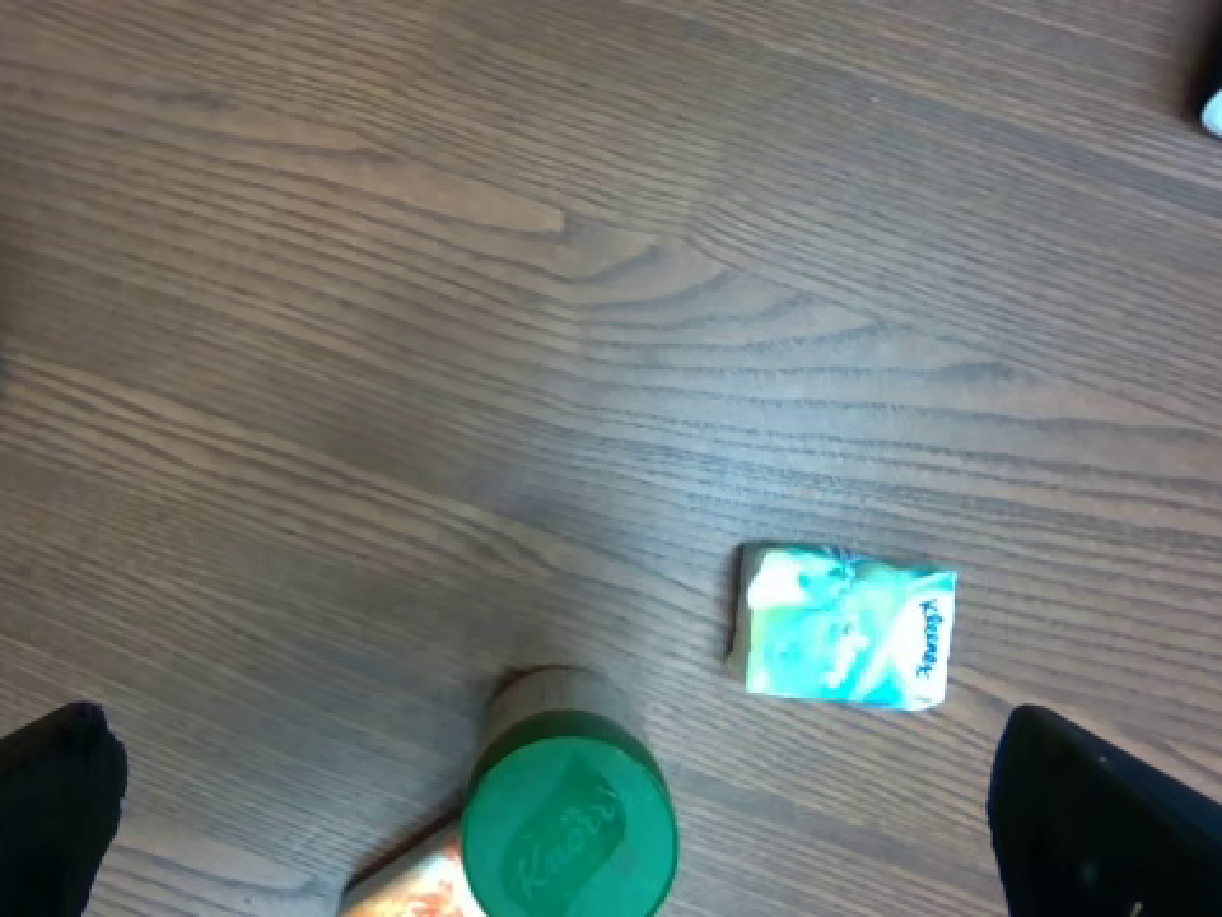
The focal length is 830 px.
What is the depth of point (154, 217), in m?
0.330
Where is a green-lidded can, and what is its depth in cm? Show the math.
Pixel: (566, 813)
Endpoints: (469, 792), (665, 792)
Apparent size = 665 - 469 = 196 px
Physical size ~ 5.7 cm
Depth = focal length * physical size / apparent size = 830 * 5.7 / 196 = 24.1 cm
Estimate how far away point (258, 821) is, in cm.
32.7
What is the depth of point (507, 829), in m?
0.240
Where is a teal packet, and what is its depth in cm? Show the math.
Pixel: (843, 620)
Endpoints: (738, 615), (948, 637)
Apparent size = sqrt((948 - 738)**2 + (637 - 615)**2) = 211 px
Physical size ~ 7.4 cm
Depth = focal length * physical size / apparent size = 830 * 7.4 / 211 = 29.1 cm
